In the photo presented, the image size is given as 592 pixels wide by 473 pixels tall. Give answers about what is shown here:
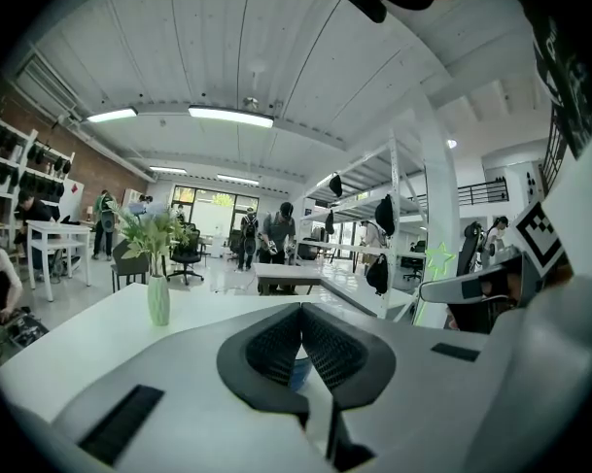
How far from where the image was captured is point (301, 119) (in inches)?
102.48

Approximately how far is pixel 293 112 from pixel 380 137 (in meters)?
1.90

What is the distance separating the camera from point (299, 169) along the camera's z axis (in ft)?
16.71

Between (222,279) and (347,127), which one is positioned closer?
(347,127)

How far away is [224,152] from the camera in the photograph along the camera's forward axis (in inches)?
163.86

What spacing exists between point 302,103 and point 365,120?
50.77 inches

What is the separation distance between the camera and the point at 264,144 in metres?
3.67

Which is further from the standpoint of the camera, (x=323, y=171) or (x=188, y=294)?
(x=323, y=171)

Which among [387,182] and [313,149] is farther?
[313,149]

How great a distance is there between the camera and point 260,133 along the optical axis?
320.7 centimetres

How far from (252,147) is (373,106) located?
10.940 ft

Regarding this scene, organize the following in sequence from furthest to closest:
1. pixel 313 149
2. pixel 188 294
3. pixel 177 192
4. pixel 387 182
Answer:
pixel 177 192
pixel 313 149
pixel 387 182
pixel 188 294

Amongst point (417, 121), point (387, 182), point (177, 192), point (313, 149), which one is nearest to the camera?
point (417, 121)

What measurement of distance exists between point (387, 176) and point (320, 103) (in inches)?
71.85

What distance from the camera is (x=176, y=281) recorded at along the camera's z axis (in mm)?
2852

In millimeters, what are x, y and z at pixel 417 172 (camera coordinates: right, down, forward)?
(1696, -897, 1583)

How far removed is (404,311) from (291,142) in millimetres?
4230

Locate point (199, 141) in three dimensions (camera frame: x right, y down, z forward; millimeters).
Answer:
(-2891, -2807, 3473)

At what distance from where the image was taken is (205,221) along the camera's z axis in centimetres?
581.1

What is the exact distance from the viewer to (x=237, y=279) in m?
4.04

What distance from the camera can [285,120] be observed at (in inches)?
104.25

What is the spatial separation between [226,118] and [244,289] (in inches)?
142.58

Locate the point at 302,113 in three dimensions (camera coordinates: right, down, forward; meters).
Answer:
(0.114, -2.467, 2.401)
